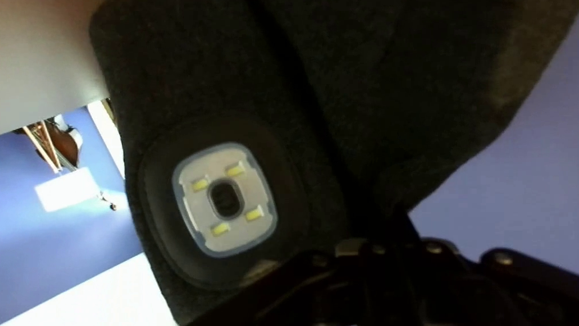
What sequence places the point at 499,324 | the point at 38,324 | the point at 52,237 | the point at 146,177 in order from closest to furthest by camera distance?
1. the point at 499,324
2. the point at 146,177
3. the point at 38,324
4. the point at 52,237

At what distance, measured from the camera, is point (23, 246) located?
4.29 metres

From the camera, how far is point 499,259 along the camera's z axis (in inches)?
4.51

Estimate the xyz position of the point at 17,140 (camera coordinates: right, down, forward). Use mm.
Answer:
(-2738, -223, 4356)

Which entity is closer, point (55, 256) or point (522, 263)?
point (522, 263)

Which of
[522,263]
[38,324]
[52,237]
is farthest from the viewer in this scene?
[52,237]

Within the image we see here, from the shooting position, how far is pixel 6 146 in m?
4.28

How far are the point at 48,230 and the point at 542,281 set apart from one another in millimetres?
5075

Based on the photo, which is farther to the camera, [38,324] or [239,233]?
[38,324]

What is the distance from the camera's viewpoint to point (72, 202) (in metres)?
4.60

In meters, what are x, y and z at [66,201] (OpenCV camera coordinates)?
(-2.385, 0.411, 4.568)

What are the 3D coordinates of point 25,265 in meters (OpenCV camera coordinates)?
(-2.659, 1.039, 4.294)

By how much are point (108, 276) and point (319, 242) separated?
497.0 centimetres

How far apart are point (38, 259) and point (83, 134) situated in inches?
54.89

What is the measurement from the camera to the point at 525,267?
111mm

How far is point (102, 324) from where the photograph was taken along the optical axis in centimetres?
394.3

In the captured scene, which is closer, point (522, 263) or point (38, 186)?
point (522, 263)

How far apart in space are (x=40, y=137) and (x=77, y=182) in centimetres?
68.2

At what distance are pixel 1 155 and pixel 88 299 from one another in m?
1.66

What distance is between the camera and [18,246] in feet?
14.01

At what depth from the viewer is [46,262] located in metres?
4.40

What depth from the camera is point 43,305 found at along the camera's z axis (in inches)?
168.81

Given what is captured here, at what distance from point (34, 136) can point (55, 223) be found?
929 millimetres
